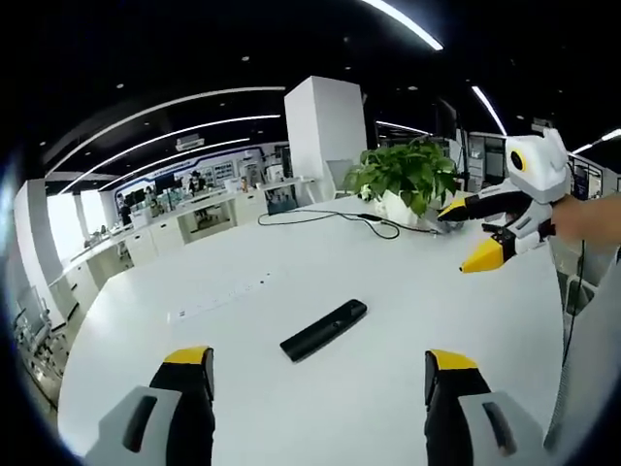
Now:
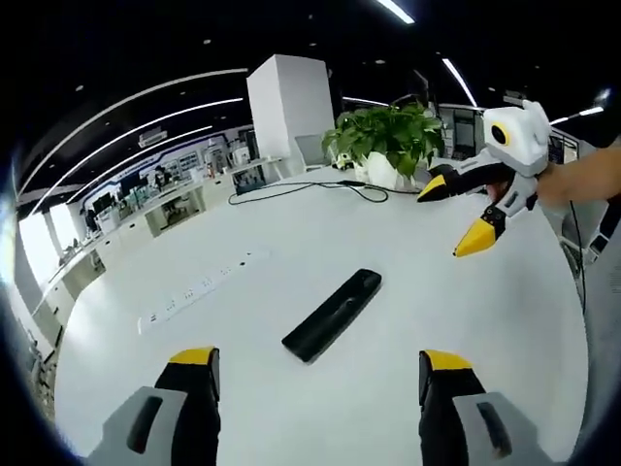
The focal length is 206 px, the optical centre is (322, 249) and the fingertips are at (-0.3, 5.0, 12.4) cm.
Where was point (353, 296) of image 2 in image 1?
[340, 320]
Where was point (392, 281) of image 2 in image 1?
[377, 311]
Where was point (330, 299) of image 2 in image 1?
[322, 319]
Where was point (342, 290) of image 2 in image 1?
[334, 313]
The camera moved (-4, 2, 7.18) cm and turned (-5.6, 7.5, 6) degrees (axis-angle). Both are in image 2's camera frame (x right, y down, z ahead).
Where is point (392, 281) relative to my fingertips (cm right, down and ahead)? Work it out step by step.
Match in image 1: (377, 311)
Lens distortion: small
Corrected for the turn = (377, 311) rotated by (5.6, -7.5, -6) degrees = (353, 284)
Parallax in x = 353 − 392 = -39 px
Pixels from centre = 353 − 322 = 31 px
Depth = (focal length × move right − pixels from centre × move ahead) ÷ parallax = (206 × (-4) − 31 × 7.18) ÷ (-39) = (-824 − 222.58) ÷ (-39) = -1046.58 ÷ (-39) = 26.8 cm
Right of the camera ≈ 9.7 cm
Down from the camera ≈ 4.4 cm
Offset = (right, down, depth) − fingertips = (9.7, 4.4, 26.8) − (-0.3, 5.0, 12.4) = (10.0, -0.6, 14.4) cm
Between the fingers? no
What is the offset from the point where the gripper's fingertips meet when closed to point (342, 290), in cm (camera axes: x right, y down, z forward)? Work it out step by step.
Match in image 1: (334, 313)
Lens distortion: small
Corrected for the turn = (334, 313) rotated by (5.6, -7.5, -6) degrees = (312, 291)
Parallax in x = 312 − 342 = -30 px
Pixels from centre = 312 − 322 = -10 px
Depth = (focal length × move right − pixels from centre × move ahead) ÷ parallax = (206 × (-4) − (-10) × 7.18) ÷ (-30) = (-824 − (-71.8)) ÷ (-30) = -752.2 ÷ (-30) = 25.1 cm
Right of the camera ≈ 2.5 cm
Down from the camera ≈ 5.2 cm
Offset = (right, down, depth) − fingertips = (2.5, 5.2, 25.1) − (-0.3, 5.0, 12.4) = (2.8, 0.2, 12.7) cm
Between the fingers? no
